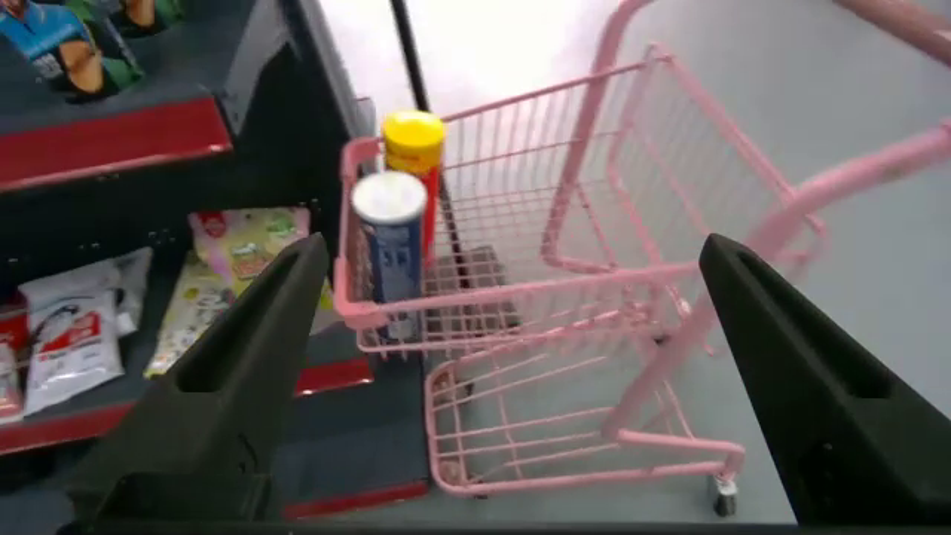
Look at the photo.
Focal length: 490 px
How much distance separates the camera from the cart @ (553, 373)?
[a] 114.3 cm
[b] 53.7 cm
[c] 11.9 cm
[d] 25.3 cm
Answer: a
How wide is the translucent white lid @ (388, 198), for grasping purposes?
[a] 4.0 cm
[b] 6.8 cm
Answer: b
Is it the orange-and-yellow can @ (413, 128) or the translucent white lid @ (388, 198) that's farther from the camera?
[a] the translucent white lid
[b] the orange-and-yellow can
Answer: b
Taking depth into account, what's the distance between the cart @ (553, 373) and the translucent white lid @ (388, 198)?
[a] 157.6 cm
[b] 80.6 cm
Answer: b
